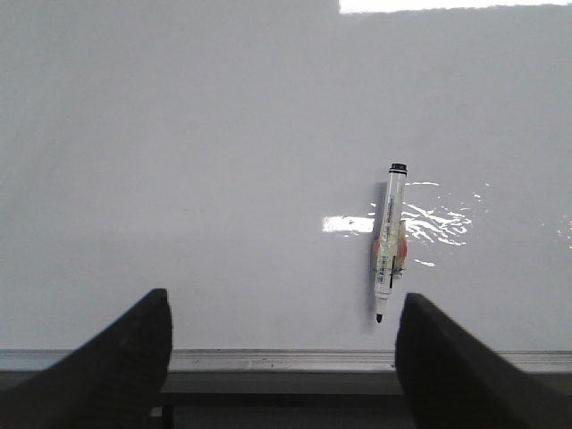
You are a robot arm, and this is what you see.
What distance separates the spot at (519, 61) from the camera? (in mm)
419 mm

Could you estimate how far the spot at (31, 79) is from the camera? (in mm)
428 mm

Tell me the distance between the camera and the spot at (201, 160). (in mm)
415 mm

Looking at this photo, what's the depth of the spot at (306, 15)? (in mm)
432 mm

Based on this photo, what's the distance between the spot at (294, 317) and the spot at (306, 15)? (in mm)
288 mm

What's the depth of the spot at (147, 120) in this frame? (in mm)
421 mm

Looking at this photo, what's the depth of the spot at (294, 317)? (in mm)
397 mm

Tell me how far into the scene the spot at (292, 111) sits, measured from the camera. (in mm)
419 mm

